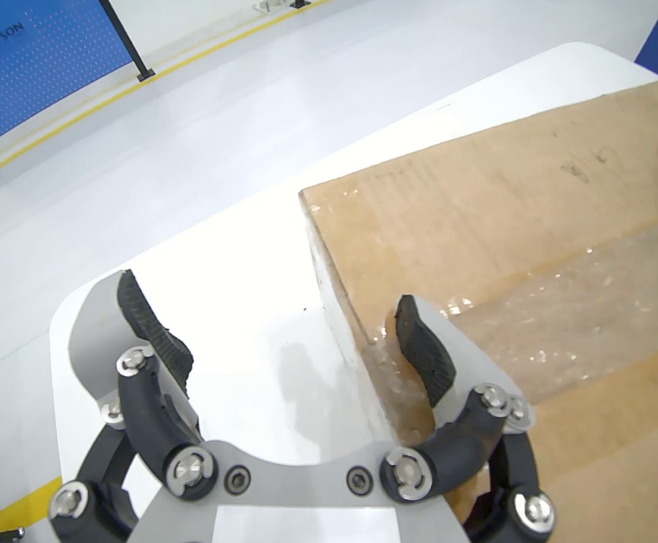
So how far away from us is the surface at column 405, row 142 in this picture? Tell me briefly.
The surface at column 405, row 142 sits about 0.425 m away.

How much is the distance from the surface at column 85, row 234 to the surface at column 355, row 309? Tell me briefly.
It comes to 1.666 m.

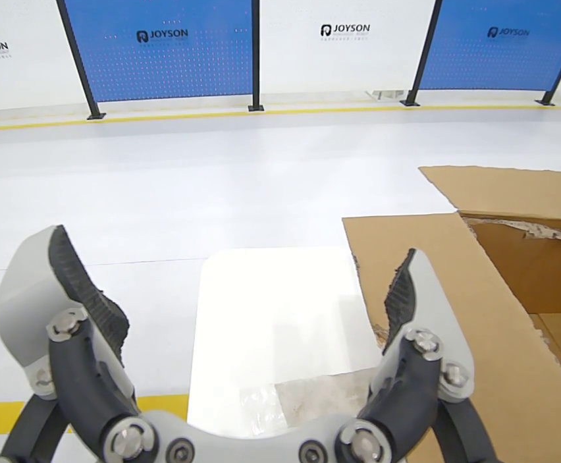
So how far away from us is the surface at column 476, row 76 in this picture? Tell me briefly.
The surface at column 476, row 76 sits about 3.015 m away.

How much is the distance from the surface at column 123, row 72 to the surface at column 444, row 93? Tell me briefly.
It comes to 2.972 m.

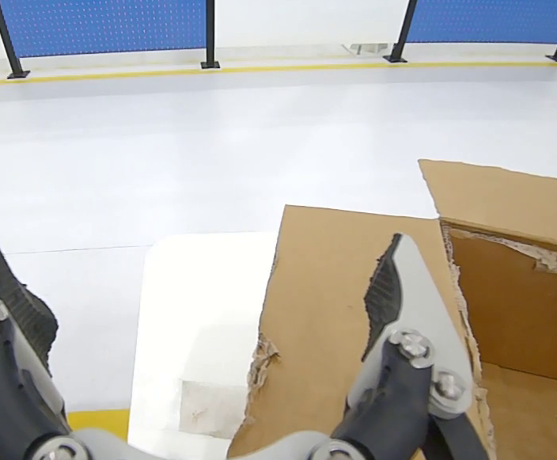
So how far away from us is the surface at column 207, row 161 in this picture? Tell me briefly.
The surface at column 207, row 161 sits about 1.774 m away.

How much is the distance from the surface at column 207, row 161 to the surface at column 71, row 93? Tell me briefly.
It comes to 1.217 m.

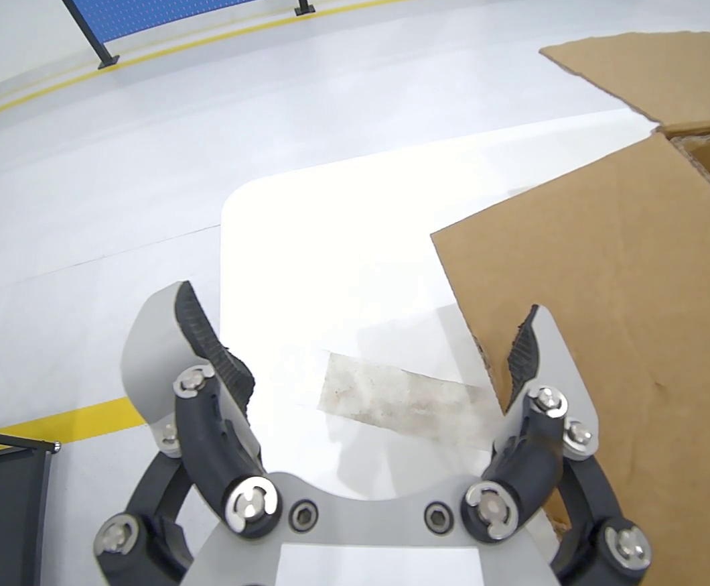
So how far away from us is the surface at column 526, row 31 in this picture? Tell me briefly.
The surface at column 526, row 31 sits about 1.783 m away.

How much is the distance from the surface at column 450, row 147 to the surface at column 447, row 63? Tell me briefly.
It comes to 1.695 m.

